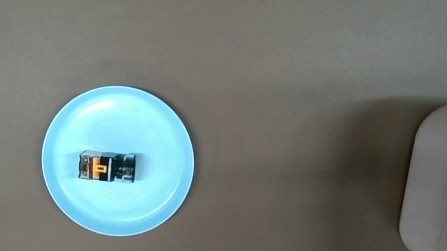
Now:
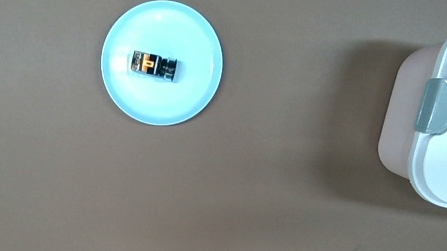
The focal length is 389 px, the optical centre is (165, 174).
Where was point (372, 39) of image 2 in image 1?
[378, 97]
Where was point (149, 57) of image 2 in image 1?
[100, 161]
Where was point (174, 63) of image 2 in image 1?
[133, 161]
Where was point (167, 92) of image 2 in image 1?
[129, 195]
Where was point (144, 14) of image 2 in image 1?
[90, 104]
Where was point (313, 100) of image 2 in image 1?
[312, 179]
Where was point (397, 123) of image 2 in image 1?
[423, 209]
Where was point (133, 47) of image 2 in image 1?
[80, 145]
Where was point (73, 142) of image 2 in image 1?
out of view
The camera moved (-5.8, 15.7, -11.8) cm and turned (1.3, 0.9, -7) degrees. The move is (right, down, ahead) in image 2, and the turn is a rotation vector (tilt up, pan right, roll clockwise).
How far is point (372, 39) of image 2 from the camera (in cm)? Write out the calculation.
In image 1: (378, 97)
Lens distortion: small
Without the rotation = (378, 97) rotated by (-1.3, -0.9, 7) degrees = (377, 133)
Parallax in y = 133 - 39 = 94 px
Pixels from centre = 133 - 174 = -41 px
Depth = (focal length * move down - pixels from centre * move ahead) / parallax = (389 * 15.7 - (-41) * (-11.8)) / 94 = (6107.3 - 483.8) / 94 = 5623.5 / 94 = 59.8 cm
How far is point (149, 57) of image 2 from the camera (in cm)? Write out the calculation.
In image 1: (100, 161)
Lens distortion: small
Without the rotation = (100, 161) rotated by (-1.3, -0.9, 7) degrees = (95, 162)
Parallax in y = 162 - 57 = 105 px
Pixels from centre = 162 - 174 = -12 px
Depth = (focal length * move down - pixels from centre * move ahead) / parallax = (389 * 15.7 - (-12) * (-11.8)) / 105 = (6107.3 - 141.6) / 105 = 5965.7 / 105 = 56.8 cm
